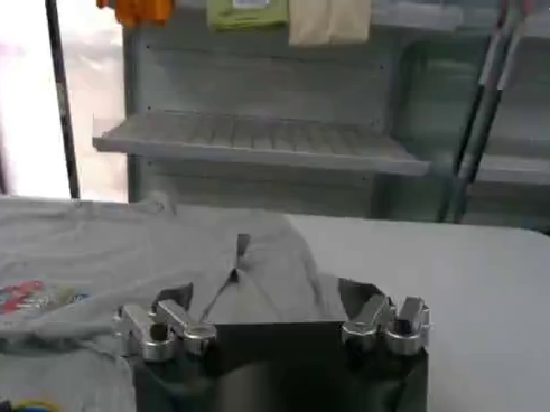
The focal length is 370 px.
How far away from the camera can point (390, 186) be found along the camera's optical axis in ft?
4.368

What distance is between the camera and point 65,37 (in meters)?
1.403

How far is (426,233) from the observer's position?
1.524 ft

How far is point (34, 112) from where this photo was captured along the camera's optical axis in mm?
1519

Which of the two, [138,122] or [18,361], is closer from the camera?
[18,361]

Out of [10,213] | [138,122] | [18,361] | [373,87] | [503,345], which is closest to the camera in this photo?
[18,361]

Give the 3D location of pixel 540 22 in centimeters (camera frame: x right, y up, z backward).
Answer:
(62.0, 42.7, -89.4)

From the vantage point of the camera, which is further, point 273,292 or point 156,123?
point 156,123

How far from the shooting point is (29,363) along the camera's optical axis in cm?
22.6

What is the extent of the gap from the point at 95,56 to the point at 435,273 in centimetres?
150.8

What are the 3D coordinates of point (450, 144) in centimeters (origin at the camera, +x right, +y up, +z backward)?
(44.3, 15.3, -95.4)

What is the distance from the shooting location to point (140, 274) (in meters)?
0.325

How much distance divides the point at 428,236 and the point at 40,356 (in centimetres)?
41.0

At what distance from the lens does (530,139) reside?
139.7 centimetres

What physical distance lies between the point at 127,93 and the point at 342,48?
74.9cm

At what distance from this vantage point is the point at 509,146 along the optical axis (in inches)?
51.76

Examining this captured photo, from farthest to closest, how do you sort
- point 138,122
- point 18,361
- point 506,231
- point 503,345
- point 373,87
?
point 373,87, point 138,122, point 506,231, point 503,345, point 18,361

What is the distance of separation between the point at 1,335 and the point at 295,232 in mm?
289

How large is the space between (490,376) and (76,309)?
0.302 metres

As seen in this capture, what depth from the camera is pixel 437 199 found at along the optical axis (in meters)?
1.005

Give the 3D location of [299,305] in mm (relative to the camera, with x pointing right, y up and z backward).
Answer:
(20, -83, -309)

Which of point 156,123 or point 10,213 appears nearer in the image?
point 10,213

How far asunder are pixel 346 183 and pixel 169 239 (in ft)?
3.534
